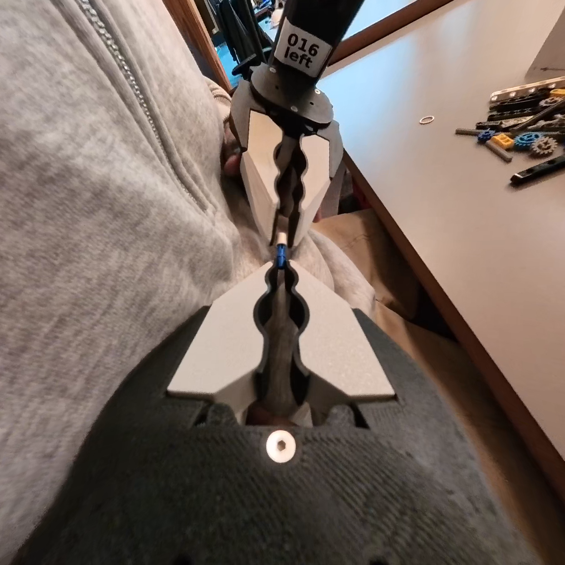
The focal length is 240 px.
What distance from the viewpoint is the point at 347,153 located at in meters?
0.347

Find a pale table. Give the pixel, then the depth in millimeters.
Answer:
(444,230), 210 millimeters

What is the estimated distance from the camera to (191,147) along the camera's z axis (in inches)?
5.24

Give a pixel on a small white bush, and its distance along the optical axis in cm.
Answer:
(282,237), 15.2 cm

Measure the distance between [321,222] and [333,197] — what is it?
67.1 cm

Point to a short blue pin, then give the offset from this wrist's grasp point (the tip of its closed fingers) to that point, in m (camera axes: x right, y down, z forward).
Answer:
(280, 257), offset (-0.001, 0.000, -0.013)

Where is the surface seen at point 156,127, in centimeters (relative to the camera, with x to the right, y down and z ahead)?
(-5.5, -6.7, 10.3)

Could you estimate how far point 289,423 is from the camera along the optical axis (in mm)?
128

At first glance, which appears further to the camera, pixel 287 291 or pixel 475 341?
pixel 475 341

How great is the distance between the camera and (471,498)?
0.046 meters

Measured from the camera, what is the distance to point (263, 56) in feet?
3.703

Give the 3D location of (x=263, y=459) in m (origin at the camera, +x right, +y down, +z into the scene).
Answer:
(-0.004, 0.036, 0.048)

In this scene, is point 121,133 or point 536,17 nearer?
point 121,133

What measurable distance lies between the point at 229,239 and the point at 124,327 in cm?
7.5

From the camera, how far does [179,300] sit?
94mm

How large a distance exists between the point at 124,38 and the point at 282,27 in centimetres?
13.2

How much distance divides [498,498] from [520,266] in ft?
0.489

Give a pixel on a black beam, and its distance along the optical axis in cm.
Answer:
(539, 174), 20.2 cm

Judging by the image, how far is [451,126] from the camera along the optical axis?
0.291 meters

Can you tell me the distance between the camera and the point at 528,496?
137mm

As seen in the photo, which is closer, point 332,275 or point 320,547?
point 320,547

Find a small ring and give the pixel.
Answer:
[426, 119]
